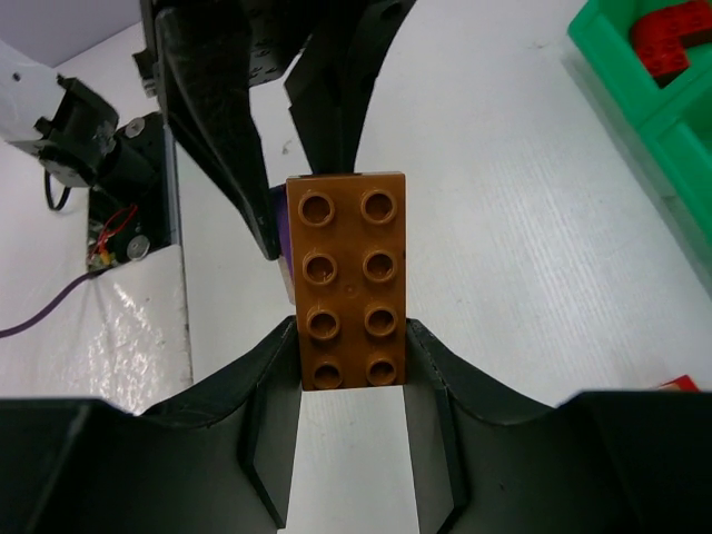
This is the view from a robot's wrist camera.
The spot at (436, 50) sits 0.45 meters from the camera.
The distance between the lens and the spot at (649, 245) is 0.33 meters.
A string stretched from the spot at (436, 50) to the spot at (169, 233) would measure 0.35 meters.
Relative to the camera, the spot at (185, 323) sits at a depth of 0.44 meters.
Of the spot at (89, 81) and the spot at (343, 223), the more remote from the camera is the spot at (89, 81).
